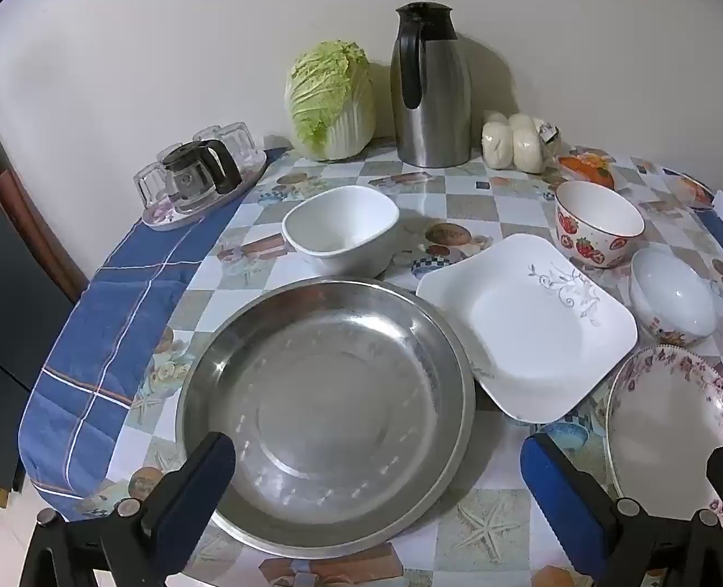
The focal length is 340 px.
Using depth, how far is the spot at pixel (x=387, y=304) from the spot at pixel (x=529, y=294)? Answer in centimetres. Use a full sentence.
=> Measured in 3D, the distance from the spot at pixel (x=387, y=304) to the spot at pixel (x=529, y=294) is 13.9 centimetres.
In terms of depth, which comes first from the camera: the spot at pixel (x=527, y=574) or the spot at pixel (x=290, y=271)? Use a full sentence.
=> Weighing the spot at pixel (x=527, y=574) against the spot at pixel (x=290, y=271) for camera distance, the nearer is the spot at pixel (x=527, y=574).
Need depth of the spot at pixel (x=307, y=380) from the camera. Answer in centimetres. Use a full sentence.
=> Relative to the camera, the spot at pixel (x=307, y=380) sits at a depth of 27.8 centimetres.
